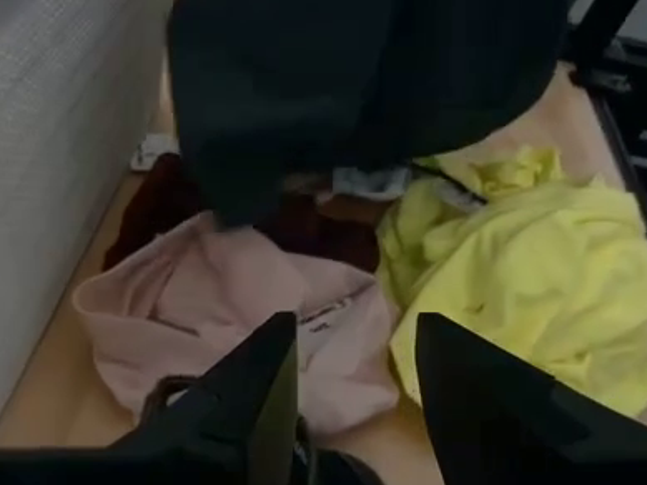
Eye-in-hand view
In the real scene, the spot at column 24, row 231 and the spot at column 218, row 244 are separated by 0.11 m, point to point.
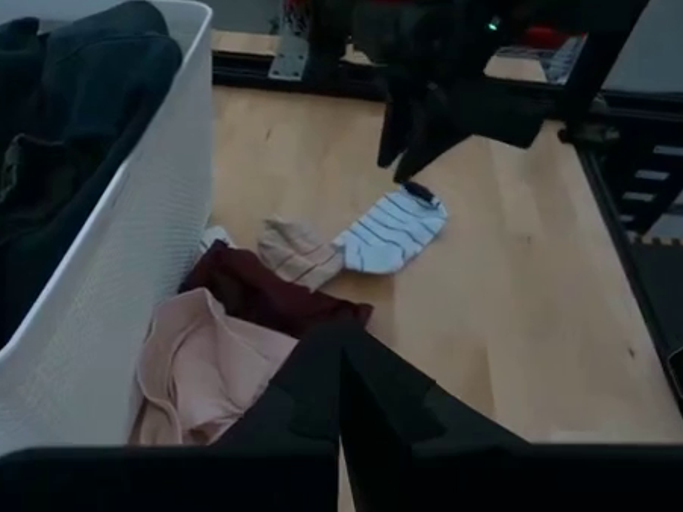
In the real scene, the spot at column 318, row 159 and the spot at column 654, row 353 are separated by 0.42 m, point to point.
